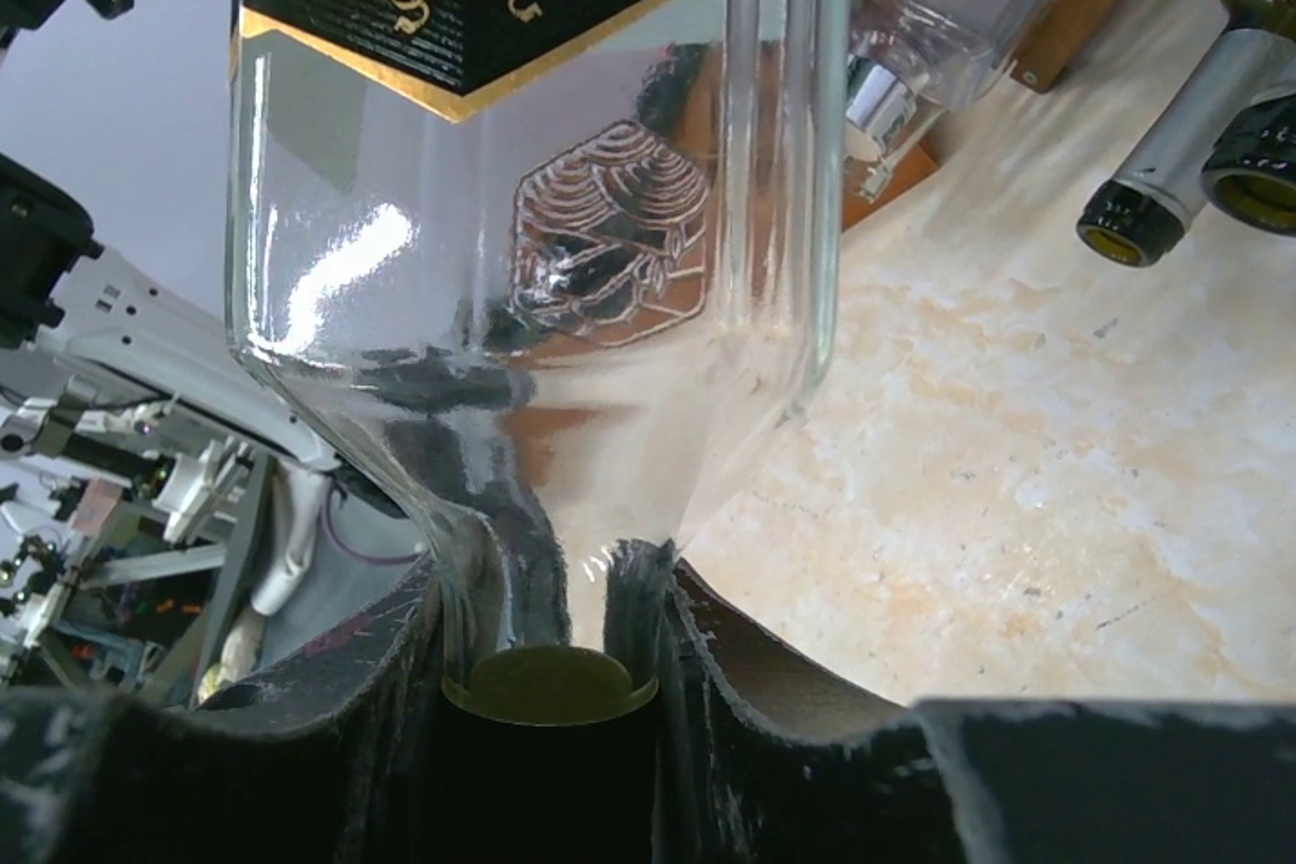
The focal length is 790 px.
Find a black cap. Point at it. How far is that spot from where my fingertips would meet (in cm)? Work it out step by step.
Where the fingertips would meet: pixel (555, 543), depth ≈ 14.9 cm
Black cap: pixel (1128, 229), depth ≈ 24.4 cm
Forward = object depth − fingertip depth = 24.4 − 14.9 = 9.5 cm
Right of the fingertips ≈ 17.8 cm
Down from the fingertips ≈ -8.5 cm
Distance = √(forward² + right² + down²) = √(9.5² + 17.8² + (-8.5)²) = 21.9 cm
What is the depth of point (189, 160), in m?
0.732
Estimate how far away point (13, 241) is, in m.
0.426
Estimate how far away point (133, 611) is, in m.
3.247
